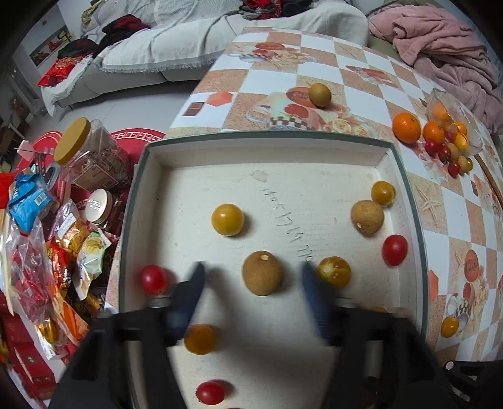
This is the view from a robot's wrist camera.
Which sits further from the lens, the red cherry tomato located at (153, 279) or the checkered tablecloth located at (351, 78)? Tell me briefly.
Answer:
My answer is the checkered tablecloth.
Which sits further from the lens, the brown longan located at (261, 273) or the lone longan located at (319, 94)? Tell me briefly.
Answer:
My answer is the lone longan.
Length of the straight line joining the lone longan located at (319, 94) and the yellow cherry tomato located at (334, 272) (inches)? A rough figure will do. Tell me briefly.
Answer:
Straight line: 7 inches.
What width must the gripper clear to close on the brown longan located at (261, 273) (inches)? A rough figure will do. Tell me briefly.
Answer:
The brown longan located at (261, 273): about 1 inch.
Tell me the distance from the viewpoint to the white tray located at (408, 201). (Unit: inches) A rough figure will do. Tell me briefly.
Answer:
Approximately 5 inches.
